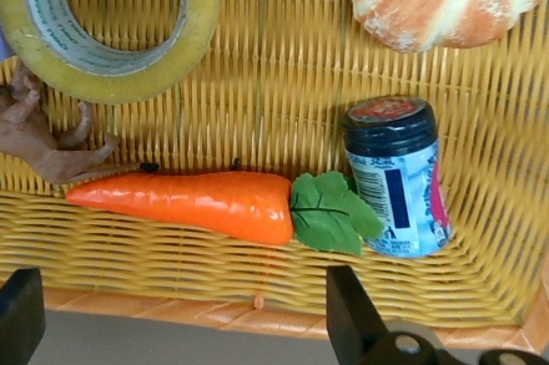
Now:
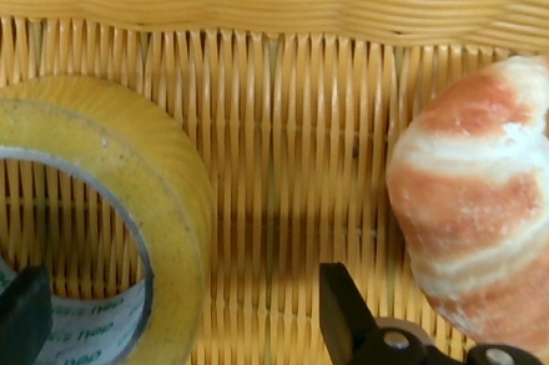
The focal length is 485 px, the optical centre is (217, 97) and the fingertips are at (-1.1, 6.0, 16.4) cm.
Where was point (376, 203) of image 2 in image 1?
out of view
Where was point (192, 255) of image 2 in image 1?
out of view
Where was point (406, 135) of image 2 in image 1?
out of view
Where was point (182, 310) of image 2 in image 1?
[205, 12]
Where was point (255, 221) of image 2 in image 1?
out of view
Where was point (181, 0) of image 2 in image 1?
out of view
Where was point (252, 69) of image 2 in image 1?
out of view
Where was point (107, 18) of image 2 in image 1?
out of view
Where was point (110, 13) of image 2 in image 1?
out of view
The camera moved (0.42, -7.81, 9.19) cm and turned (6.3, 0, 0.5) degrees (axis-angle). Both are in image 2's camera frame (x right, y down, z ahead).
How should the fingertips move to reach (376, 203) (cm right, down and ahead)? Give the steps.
Match in image 1: out of view, so can't triangulate
Depth ≈ 18.0 cm
Right of the camera = (x - centre x) * depth / focal length = (376 - 217) * 18.0 / 485 = 5.9 cm
Down from the camera = (y - centre y) * depth / focal length = (203 - 97) * 18.0 / 485 = 3.9 cm
Offset = (right, down, depth) - fingertips = (5.9, 3.9, 18.0) - (-1.1, 6.0, 16.4) = (7.0, -2.1, 1.6) cm
If I closed now, would that point be between the fingertips? no
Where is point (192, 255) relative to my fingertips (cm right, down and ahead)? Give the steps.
Match in image 1: out of view, so can't triangulate
Depth ≈ 14.1 cm
Right of the camera = (x - centre x) * depth / focal length = (192 - 217) * 14.1 / 485 = -0.7 cm
Down from the camera = (y - centre y) * depth / focal length = (255 - 97) * 14.1 / 485 = 4.6 cm
Offset = (right, down, depth) - fingertips = (-0.7, 4.6, 14.1) - (-1.1, 6.0, 16.4) = (0.4, -1.4, -2.3) cm
If I closed now, would that point be between the fingertips? maybe
